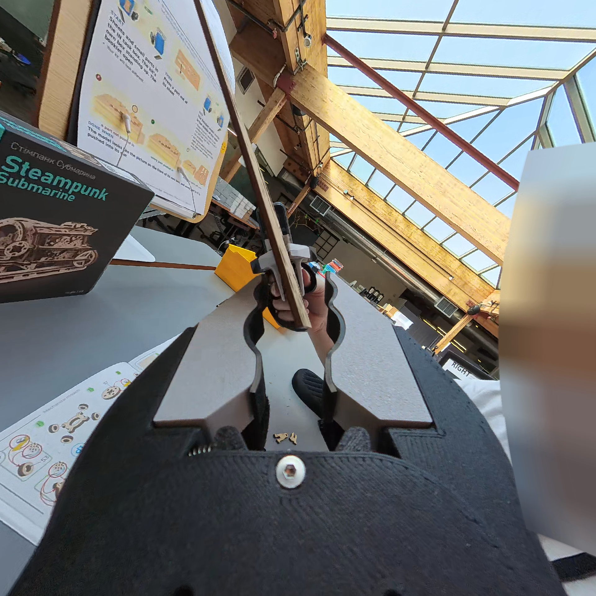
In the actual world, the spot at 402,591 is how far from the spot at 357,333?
0.062 meters
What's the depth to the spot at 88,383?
0.231 meters
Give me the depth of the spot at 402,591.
0.037 meters
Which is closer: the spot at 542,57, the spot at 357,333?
The spot at 357,333
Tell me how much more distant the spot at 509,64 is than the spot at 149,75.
3.659 meters
